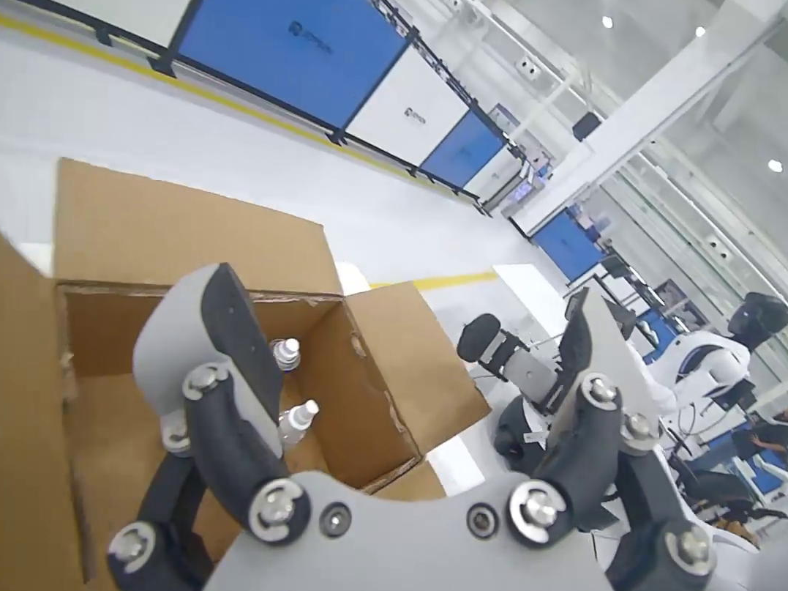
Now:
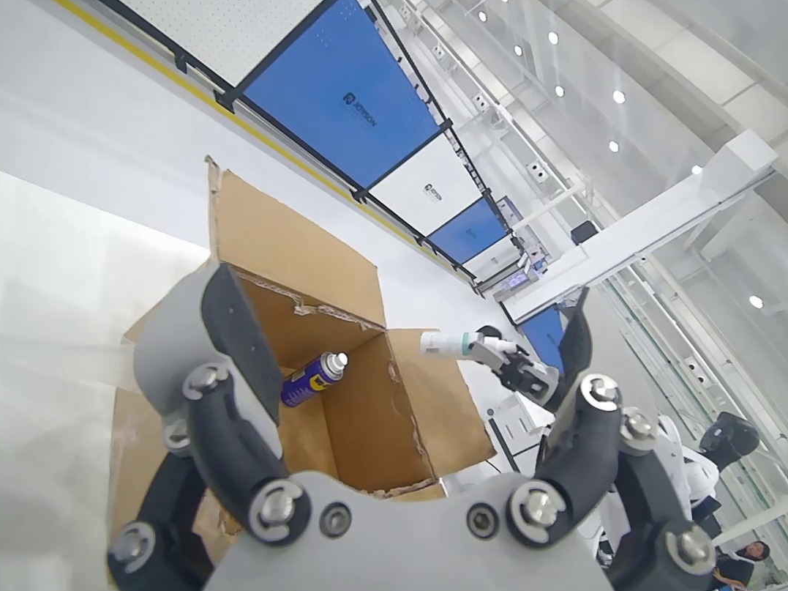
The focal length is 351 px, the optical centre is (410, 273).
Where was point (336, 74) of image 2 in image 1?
[274, 3]
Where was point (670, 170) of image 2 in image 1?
[671, 37]
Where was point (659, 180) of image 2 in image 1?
[661, 51]
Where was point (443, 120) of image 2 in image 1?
[407, 31]
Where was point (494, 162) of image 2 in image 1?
[479, 67]
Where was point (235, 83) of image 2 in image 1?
[166, 43]
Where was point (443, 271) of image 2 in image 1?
[443, 198]
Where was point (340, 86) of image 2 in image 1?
[282, 16]
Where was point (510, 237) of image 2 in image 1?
[508, 148]
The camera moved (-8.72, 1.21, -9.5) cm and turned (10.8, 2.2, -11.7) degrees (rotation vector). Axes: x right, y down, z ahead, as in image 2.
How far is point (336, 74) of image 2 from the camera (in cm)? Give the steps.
Match in image 1: (274, 3)
Lens distortion: too large to triangulate
Estimated depth: about 240.1 cm
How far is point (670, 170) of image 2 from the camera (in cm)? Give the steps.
Match in image 1: (671, 37)
Lens distortion: too large to triangulate
Estimated depth: about 724.5 cm
